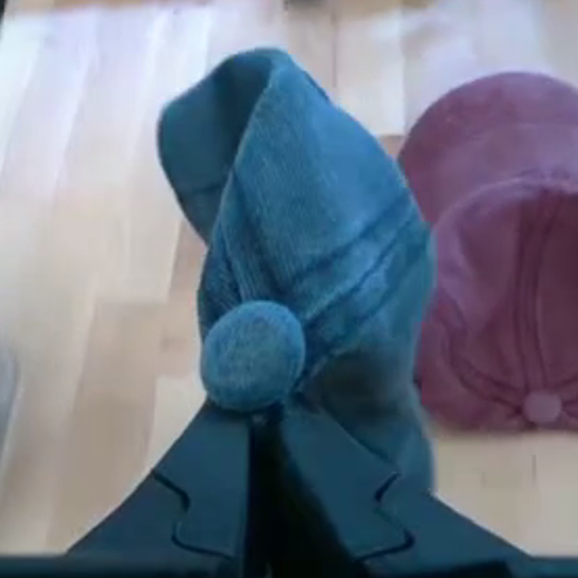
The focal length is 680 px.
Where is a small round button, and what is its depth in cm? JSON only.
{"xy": [253, 357], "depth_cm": 9.7}
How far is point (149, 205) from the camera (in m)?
0.455
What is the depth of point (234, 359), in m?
0.097
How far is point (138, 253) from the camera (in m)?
0.438
